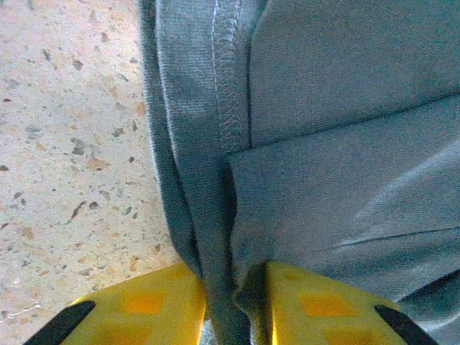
If air were blown at the shirt at (345, 108) from the outside inward toward the photo's middle, which way would the shirt at (345, 108) be pushed, left or right?
Answer:
left
Suppose a half-photo thumbnail must exclude the part of the shirt at (345, 108). Which half, right or left, should it show?
Answer:
left
